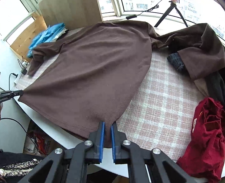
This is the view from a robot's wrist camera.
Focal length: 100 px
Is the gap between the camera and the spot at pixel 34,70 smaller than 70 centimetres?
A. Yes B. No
A.
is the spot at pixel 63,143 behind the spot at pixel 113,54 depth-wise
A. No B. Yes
A.
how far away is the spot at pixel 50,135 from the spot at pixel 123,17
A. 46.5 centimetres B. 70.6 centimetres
B.
